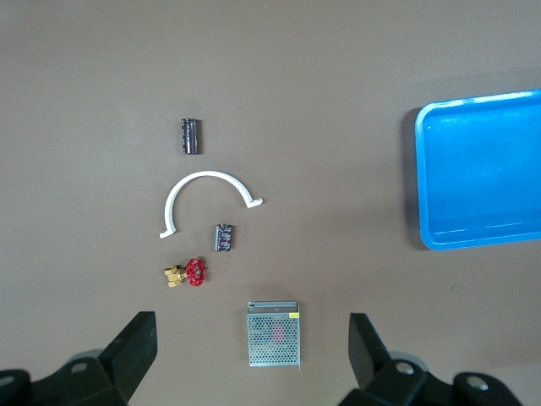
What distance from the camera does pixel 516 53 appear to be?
572 millimetres

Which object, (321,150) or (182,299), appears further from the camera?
(182,299)

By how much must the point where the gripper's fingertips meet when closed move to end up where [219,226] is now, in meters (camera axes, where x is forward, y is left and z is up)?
(0.435, 0.088, 0.026)

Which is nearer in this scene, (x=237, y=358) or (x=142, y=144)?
(x=142, y=144)

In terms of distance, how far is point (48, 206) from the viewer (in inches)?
24.48

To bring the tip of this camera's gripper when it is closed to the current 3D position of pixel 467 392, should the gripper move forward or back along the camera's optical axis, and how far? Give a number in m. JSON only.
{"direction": "back", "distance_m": 0.073}

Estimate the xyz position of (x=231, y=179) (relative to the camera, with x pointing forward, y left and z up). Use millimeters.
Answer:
(588, 75, 48)

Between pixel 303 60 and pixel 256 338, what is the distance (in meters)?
0.52

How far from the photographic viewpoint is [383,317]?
2.128 ft

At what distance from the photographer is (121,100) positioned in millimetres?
590

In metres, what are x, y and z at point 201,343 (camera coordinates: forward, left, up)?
(0.663, 0.146, -0.279)

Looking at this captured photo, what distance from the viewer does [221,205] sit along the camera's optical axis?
2.029 feet

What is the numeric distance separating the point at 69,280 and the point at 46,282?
4.8 centimetres

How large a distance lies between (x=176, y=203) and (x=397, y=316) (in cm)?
48.7

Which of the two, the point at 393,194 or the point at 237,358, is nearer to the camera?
the point at 393,194

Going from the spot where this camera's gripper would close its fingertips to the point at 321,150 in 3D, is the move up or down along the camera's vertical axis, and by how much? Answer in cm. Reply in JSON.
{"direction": "up", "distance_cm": 16.4}

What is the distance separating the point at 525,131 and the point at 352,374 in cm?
56.9

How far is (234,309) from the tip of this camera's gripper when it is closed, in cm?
51.1

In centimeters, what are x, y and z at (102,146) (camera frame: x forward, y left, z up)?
(60.3, 31.6, 11.1)

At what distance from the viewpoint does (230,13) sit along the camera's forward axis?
1.855ft

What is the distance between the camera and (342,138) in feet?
1.96

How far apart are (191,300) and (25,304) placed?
33.5cm

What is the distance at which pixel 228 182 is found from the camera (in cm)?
61.2

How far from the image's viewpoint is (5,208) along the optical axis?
622 millimetres

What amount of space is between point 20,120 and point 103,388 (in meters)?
0.69
